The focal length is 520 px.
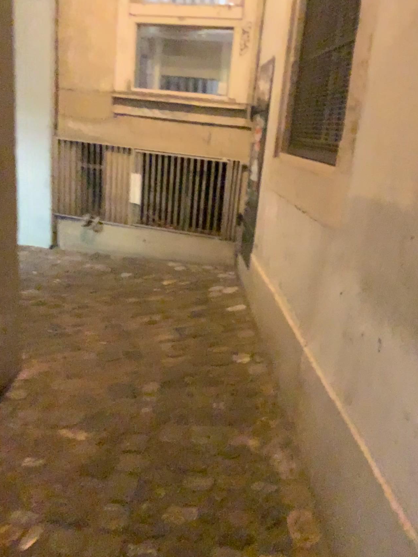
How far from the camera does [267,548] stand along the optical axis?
144 cm

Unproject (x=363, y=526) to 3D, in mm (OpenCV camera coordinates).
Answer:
(352, 564, 1173)

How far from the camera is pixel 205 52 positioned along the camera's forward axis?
3.80 m

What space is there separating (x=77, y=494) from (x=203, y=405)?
2.14ft

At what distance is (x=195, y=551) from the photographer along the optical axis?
4.66 ft

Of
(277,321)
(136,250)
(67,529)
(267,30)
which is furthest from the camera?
(136,250)

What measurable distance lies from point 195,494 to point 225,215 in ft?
8.24

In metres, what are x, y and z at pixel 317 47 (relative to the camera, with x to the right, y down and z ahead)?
(0.47, -1.00, 2.24)

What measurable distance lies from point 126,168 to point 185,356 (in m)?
2.02

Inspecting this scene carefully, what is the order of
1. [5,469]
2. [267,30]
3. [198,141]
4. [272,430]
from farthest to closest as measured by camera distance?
[198,141]
[267,30]
[272,430]
[5,469]

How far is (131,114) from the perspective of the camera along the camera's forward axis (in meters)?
3.88

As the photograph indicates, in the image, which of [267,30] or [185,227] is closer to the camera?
[267,30]

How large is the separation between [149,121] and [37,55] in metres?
1.02

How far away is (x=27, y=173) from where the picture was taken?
431 centimetres

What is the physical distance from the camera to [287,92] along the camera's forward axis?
8.65 ft

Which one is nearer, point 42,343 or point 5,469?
point 5,469

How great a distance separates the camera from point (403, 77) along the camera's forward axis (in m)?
1.17

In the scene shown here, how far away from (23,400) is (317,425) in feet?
3.71

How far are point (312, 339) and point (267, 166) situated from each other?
1341 mm

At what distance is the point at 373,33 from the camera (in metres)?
1.37

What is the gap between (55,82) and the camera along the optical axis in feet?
13.1

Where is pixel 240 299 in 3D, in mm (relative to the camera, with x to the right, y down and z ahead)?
(194, 130, 3212)

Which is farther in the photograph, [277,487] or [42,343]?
[42,343]
